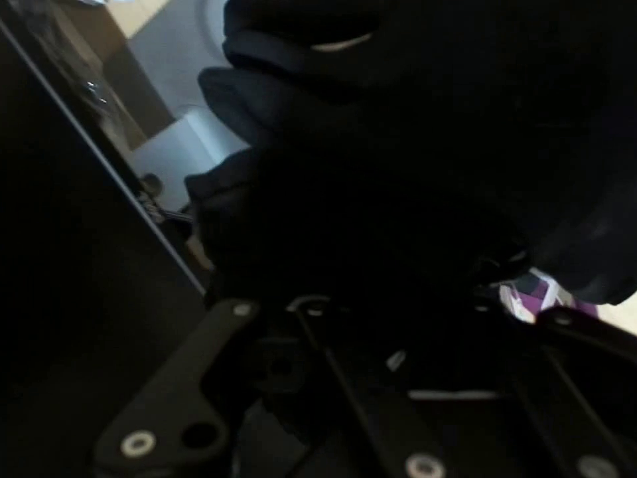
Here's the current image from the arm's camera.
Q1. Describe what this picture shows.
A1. A close-up of black gripper linkages with round metal fasteners, with a large black shape like a gloved hand blocking much of the view and some grey and brown items at the upper left.

Q2. Report the depth value at point 156,175.
A2. 517 mm

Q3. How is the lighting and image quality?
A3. Very dark in most areas and somewhat blurry.

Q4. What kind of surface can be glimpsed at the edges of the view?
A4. Small patches of a pale, cream-coloured surface show at the edges.

